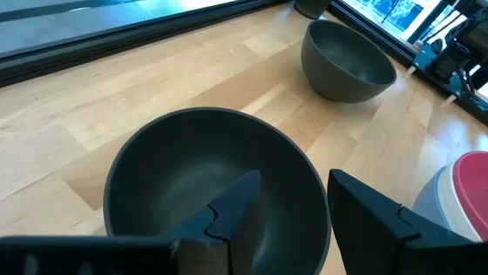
After a 1 m push forward along its pointing axis, is the end effector still shy of the black bowl @ (355, 60)?
(a) No
(b) Yes

(a)

how much do we translate the arm in the plane perpendicular to the gripper's axis to target the black bowl @ (355, 60)
(a) right 0.14 m, then up 0.01 m
(b) left 0.14 m, then up 0.01 m

(a)

